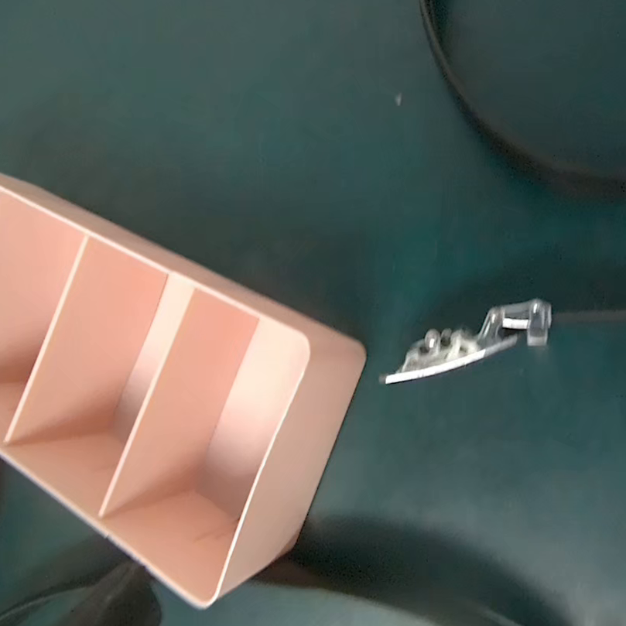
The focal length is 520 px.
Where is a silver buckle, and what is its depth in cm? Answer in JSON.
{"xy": [449, 350], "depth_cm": 24.0}
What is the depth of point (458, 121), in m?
0.29
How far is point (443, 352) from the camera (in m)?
0.24
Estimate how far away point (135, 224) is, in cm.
35.9
